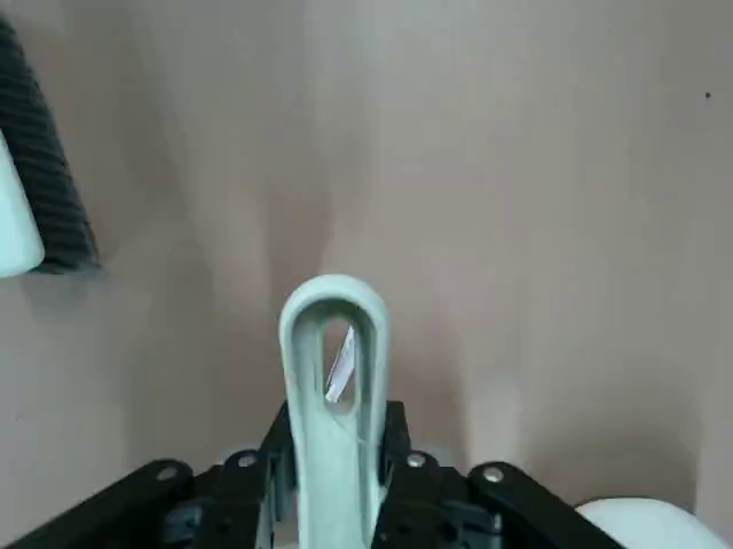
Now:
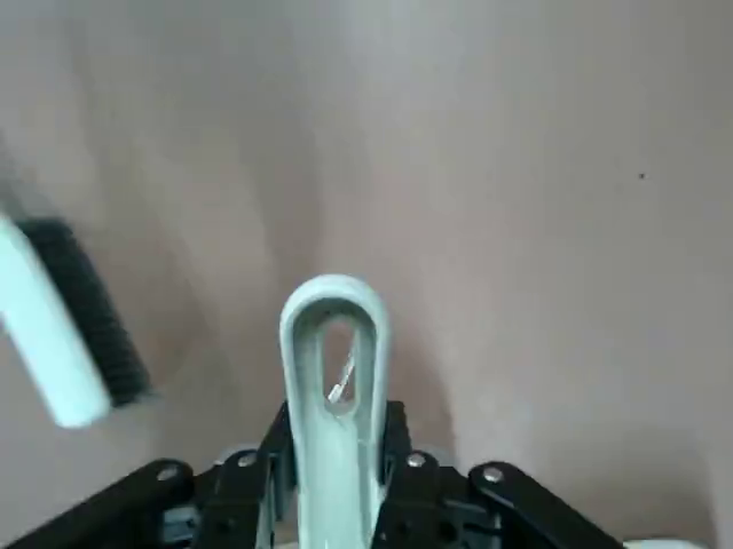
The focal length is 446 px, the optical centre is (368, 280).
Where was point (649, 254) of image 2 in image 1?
[698, 189]
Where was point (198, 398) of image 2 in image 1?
[154, 279]
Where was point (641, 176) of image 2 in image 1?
[709, 97]
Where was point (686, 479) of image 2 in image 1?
[681, 442]
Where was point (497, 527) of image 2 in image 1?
on the gripper
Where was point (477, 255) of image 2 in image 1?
[514, 156]
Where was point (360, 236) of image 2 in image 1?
[385, 108]
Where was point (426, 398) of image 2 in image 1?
[427, 316]
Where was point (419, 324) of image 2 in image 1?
[435, 227]
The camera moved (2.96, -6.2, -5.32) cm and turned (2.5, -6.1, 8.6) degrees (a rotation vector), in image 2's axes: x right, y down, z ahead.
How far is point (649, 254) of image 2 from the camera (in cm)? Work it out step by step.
Same point in image 1: (698, 189)
Lens distortion: small
Corrected for the turn = (698, 189) rotated by (-2.5, 6.1, -8.6) degrees = (756, 146)
Parallax in y = 146 − 254 = -108 px
Pixels from centre = 146 − 280 = -134 px
Depth = (focal length × move down − pixels from centre × move ahead) ÷ parallax = (446 × (-6.2) − (-134) × (-5.32)) ÷ (-108) = (-2765.2 − 712.88) ÷ (-108) = -3478.08 ÷ (-108) = 32.2 cm
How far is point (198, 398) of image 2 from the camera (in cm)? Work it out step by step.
Same point in image 1: (154, 279)
Lens distortion: small
Corrected for the turn = (154, 279) rotated by (-2.5, 6.1, -8.6) degrees = (213, 325)
Parallax in y = 325 − 398 = -73 px
Pixels from centre = 325 − 280 = 45 px
Depth = (focal length × move down − pixels from centre × move ahead) ÷ parallax = (446 × (-6.2) − 45 × (-5.32)) ÷ (-73) = (-2765.2 − (-239.4)) ÷ (-73) = -2525.8 ÷ (-73) = 34.6 cm
